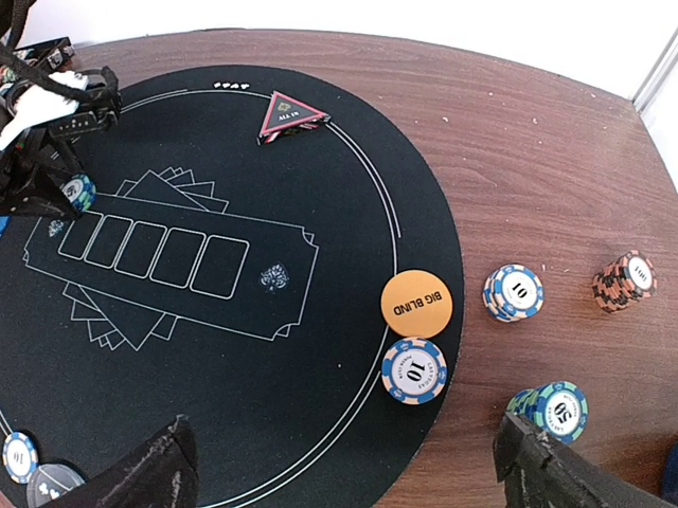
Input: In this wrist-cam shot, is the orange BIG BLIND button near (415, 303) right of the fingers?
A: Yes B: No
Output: A
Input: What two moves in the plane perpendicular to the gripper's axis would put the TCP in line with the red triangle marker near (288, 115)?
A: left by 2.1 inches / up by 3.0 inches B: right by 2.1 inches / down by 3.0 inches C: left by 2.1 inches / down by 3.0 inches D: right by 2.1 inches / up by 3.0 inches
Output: A
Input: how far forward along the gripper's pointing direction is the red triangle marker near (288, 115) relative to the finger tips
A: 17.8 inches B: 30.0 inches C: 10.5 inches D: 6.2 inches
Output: C
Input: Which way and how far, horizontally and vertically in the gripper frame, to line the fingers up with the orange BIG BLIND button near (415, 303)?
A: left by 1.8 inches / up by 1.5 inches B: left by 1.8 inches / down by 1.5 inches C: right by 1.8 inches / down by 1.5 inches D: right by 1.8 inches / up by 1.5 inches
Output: C
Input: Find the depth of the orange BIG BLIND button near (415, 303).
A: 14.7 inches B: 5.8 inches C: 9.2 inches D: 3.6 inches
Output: C
